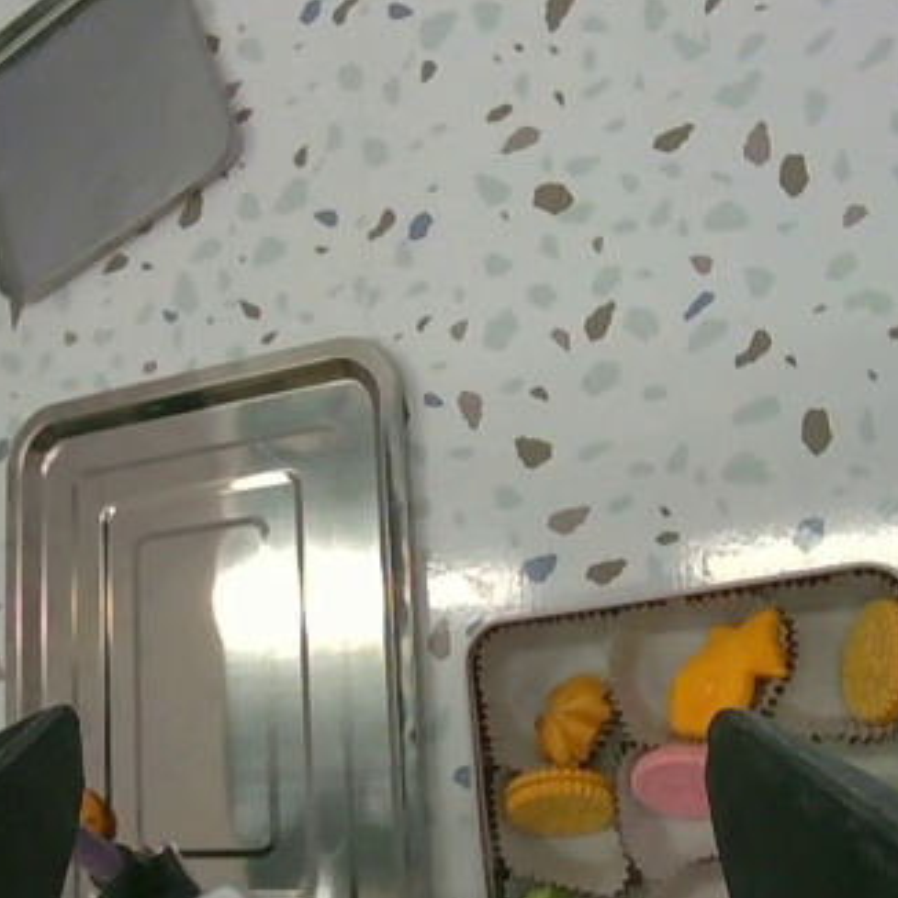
Q: To back off from the orange cookie located at (720, 679), should the gripper head left or right in the camera's view?
A: left
Q: Would shifting the gripper slightly leftward, as seen by the camera, bring it nearer to the orange cookie located at (720, 679)?
A: no
